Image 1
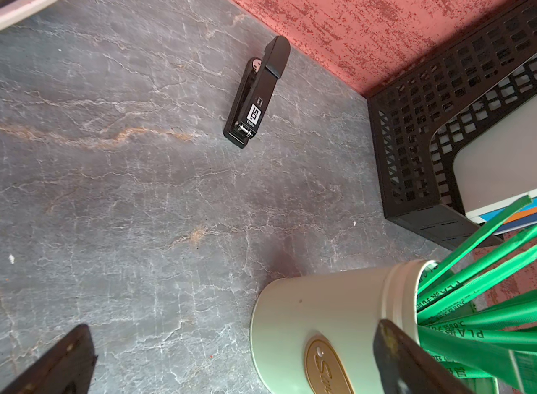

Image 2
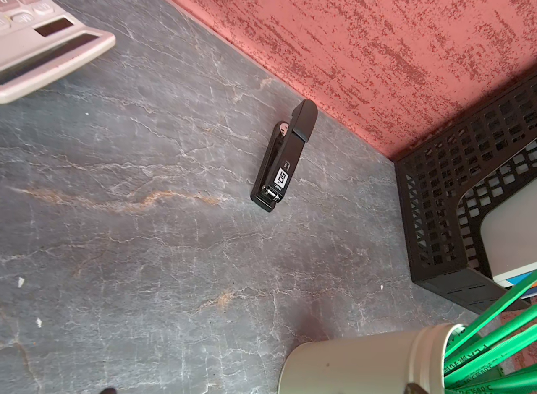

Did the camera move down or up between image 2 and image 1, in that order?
down
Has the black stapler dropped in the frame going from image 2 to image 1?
no
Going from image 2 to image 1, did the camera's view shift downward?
yes
